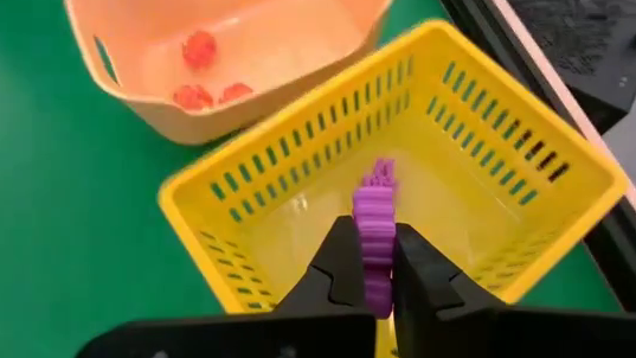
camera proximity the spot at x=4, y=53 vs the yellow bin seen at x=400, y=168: The yellow bin seen at x=400, y=168.
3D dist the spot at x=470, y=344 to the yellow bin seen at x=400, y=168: 17 cm.
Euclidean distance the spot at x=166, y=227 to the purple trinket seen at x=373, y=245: 15 cm.
